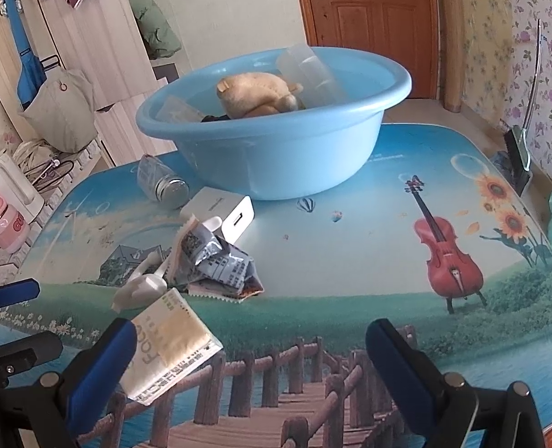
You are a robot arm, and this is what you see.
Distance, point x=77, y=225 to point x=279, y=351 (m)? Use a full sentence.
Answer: The direct distance between point x=77, y=225 and point x=279, y=351 works out to 0.281 m.
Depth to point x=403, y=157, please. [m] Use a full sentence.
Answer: Along the camera's viewing axis, point x=403, y=157 is 0.263 m out.
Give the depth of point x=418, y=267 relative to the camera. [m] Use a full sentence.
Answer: Point x=418, y=267 is at a depth of 0.171 m.
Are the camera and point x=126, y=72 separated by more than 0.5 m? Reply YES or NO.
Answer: YES
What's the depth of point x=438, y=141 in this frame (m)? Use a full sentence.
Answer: Along the camera's viewing axis, point x=438, y=141 is 0.280 m out.
